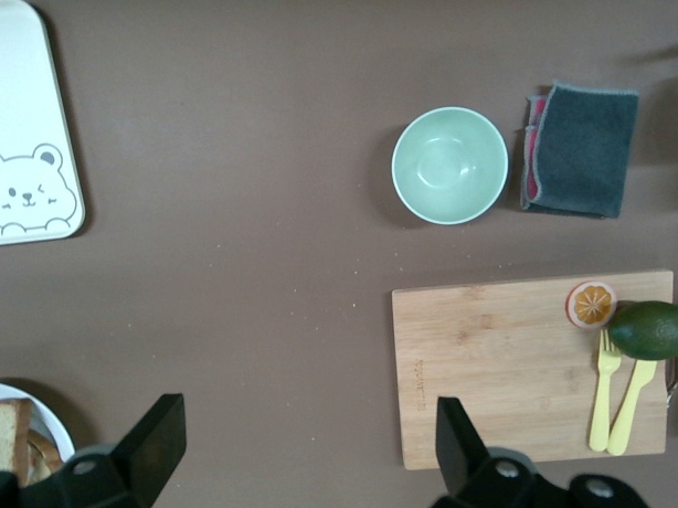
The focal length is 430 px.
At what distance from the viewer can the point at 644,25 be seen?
0.458 m

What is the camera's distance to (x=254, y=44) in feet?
1.563

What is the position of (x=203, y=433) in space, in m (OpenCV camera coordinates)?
(-0.180, 0.238, 0.567)

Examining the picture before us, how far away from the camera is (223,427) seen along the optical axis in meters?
0.564

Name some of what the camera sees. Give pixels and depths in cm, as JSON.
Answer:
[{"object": "avocado", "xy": [652, 330], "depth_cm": 44.4}]

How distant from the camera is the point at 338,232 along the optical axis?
511 mm

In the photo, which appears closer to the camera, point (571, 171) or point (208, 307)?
point (571, 171)

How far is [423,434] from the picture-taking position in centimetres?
53.8

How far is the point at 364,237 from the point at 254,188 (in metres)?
0.143

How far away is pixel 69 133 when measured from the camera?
0.502 metres

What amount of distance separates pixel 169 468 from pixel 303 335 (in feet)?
1.312

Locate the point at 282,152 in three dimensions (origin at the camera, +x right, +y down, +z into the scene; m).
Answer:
(-0.066, -0.118, 0.497)

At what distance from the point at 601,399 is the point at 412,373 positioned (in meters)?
0.234

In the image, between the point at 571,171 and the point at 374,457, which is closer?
the point at 571,171

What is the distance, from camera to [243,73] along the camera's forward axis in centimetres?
48.2

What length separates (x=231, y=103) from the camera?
1.603 feet

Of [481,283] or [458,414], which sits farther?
[481,283]

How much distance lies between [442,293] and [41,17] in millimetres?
555
